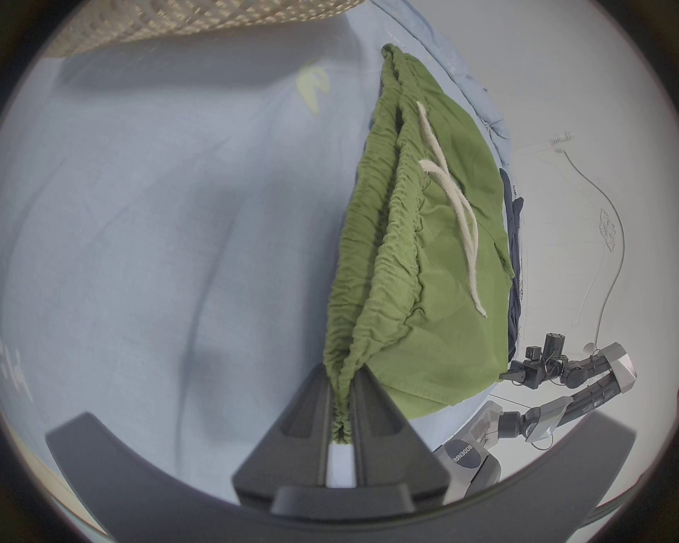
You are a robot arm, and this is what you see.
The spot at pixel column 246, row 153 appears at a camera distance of 6.9 centimetres.
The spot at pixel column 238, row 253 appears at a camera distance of 6.9 centimetres.
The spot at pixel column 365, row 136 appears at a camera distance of 10.9 centimetres.
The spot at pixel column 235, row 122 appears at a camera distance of 6.4 centimetres.
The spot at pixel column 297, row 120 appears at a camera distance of 8.3 centimetres.
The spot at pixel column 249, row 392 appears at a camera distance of 6.7 centimetres.
